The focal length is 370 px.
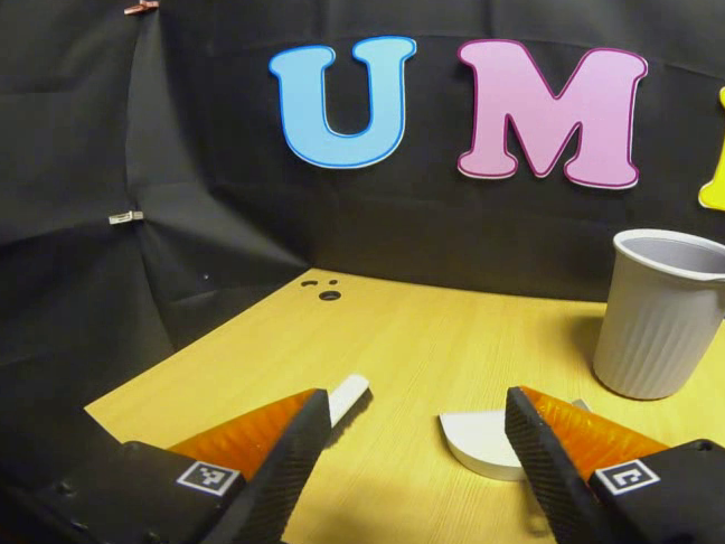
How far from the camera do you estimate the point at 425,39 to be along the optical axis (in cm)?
51.1

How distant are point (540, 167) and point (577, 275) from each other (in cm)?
28.3

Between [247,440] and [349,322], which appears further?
[349,322]

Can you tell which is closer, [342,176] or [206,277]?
[342,176]

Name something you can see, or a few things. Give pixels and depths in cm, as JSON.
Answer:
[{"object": "broom", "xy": [350, 394], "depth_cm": 47.8}, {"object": "pale ribbed garbage bin", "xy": [668, 311], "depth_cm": 32.7}, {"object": "desktop", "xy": [411, 338], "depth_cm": 67.5}, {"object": "dustpan", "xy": [481, 446], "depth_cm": 38.7}]

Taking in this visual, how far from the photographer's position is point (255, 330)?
2.363 feet

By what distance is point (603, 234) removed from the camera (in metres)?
0.587

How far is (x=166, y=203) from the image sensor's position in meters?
0.834

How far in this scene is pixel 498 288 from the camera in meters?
0.758

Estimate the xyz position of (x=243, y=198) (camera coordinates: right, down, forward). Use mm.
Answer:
(-311, -205, 869)

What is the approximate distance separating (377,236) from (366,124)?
0.280m

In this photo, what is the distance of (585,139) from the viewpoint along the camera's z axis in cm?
50.2

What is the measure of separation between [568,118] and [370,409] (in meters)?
0.638

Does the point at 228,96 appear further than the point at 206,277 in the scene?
No

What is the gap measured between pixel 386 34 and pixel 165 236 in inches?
30.23

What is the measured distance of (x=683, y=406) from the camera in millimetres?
352

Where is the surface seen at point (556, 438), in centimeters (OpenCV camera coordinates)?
(6.4, 6.9, 9.9)

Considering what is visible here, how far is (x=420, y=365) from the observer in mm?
594
